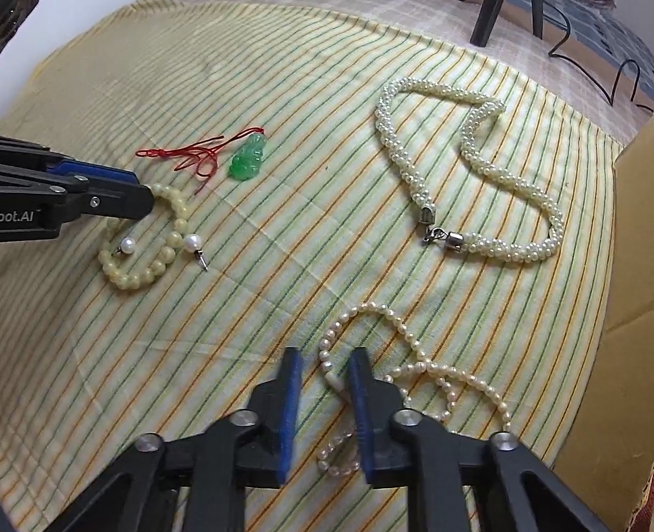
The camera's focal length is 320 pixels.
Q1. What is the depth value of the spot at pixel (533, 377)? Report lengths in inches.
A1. 4.5 inches.

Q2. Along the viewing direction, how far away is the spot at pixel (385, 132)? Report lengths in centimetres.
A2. 15.9 centimetres.

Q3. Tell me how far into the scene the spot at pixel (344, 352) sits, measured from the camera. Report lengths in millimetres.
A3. 122 millimetres.

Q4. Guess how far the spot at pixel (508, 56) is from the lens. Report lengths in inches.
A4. 8.4 inches.

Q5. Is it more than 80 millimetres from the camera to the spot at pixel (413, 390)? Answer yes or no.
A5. Yes.

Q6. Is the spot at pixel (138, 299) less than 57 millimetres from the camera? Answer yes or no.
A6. No.

